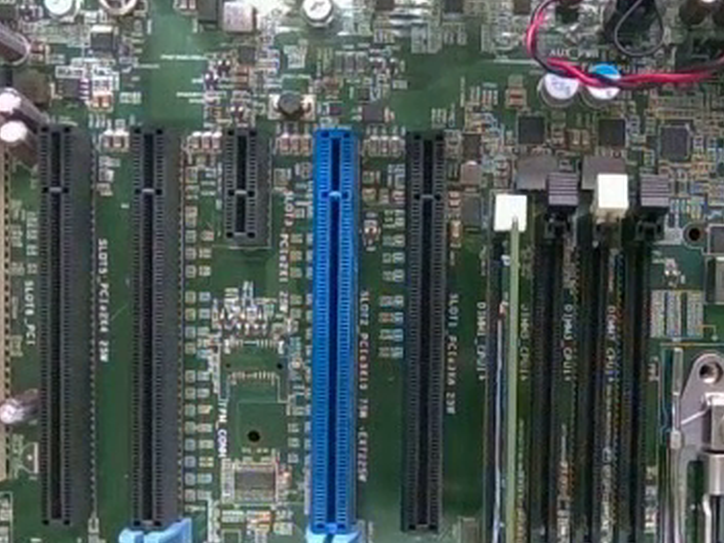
- Estimate the distance from the camera to the spot at (469, 371).
1. 0.187 m 2. 0.115 m
- 1.
- Measure the spot at (62, 535) to the spot at (85, 23), straight line.
1. 0.119 m 2. 0.221 m
- 1.
- Give an estimate of the distance between the spot at (469, 371) and the spot at (264, 204).
1. 0.094 m 2. 0.039 m 3. 0.061 m
- 3.
- What's the z-distance of the spot at (85, 23) from the camera?
1. 0.367 m 2. 0.668 m 3. 0.201 m 4. 0.110 m
- 3.
- In this picture, how far from the camera is the spot at (264, 204)?
1. 0.094 m 2. 0.191 m
- 2.
- How far is the spot at (583, 363) located from the spot at (389, 140)?
1. 0.068 m 2. 0.033 m
- 1.
